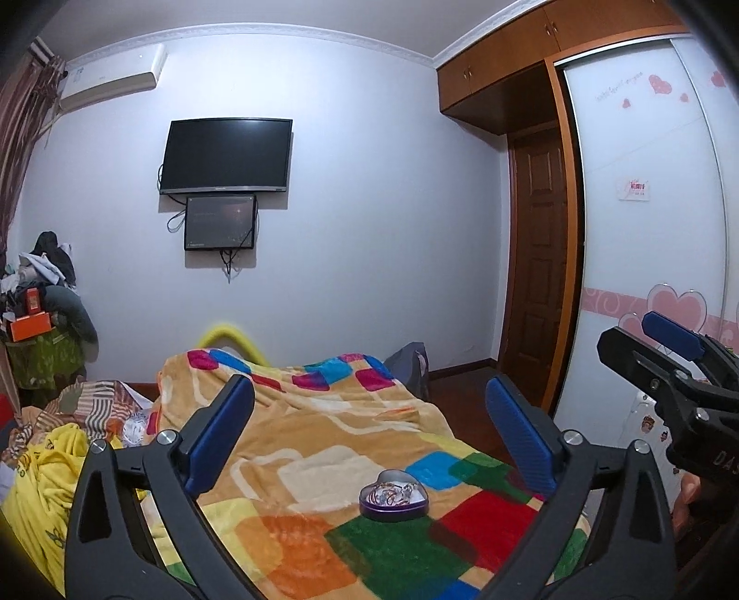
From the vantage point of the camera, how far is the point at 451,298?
203.1 cm

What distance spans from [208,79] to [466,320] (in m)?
2.508

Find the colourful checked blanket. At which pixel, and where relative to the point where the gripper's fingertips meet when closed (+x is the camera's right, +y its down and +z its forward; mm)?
(324, 416), offset (-101, 225, 450)

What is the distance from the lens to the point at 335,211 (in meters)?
1.594

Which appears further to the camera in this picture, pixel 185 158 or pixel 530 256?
pixel 530 256

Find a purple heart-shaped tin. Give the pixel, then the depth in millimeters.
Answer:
(394, 496), 351 millimeters

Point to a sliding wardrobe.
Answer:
(647, 231)

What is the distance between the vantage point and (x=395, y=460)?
46.7cm

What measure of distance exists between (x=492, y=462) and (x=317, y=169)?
1.598 m

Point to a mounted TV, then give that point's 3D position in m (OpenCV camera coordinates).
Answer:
(227, 157), at (-0.756, -0.741, 1.232)

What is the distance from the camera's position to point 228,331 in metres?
1.424

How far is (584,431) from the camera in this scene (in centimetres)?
92.1

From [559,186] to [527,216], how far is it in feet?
1.235

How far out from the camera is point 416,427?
0.665 meters

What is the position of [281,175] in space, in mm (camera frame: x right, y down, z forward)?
(-474, -658, 1373)

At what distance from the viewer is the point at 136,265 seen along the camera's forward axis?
1.180m

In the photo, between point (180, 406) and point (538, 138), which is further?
point (538, 138)

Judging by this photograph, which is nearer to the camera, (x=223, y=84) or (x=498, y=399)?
(x=498, y=399)

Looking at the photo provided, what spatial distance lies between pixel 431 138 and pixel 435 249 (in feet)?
2.657

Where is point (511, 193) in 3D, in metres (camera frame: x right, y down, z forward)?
(1.152, -0.855, 2.007)

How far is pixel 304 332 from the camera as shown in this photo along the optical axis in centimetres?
163.8
